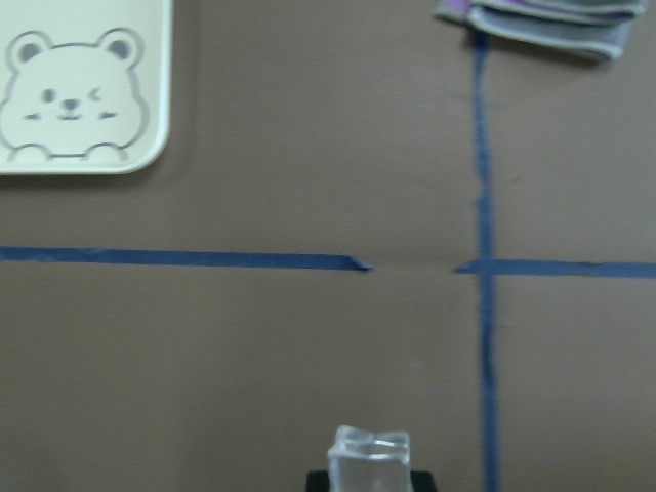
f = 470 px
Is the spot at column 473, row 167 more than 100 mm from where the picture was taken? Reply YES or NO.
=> YES.
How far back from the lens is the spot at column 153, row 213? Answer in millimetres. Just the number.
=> 327
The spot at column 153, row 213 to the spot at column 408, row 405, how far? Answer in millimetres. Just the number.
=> 213
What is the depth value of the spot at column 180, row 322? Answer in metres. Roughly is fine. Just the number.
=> 0.32
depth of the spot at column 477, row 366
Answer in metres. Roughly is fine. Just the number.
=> 0.30
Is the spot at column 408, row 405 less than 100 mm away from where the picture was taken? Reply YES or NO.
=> NO.
